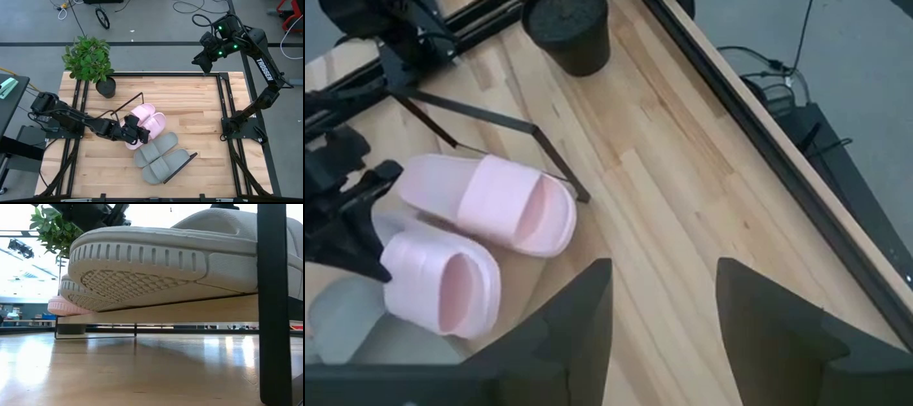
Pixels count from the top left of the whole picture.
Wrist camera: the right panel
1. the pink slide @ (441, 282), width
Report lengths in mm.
129 millimetres wide.
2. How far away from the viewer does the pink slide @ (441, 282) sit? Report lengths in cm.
Roughly 41.8 centimetres from the viewpoint.
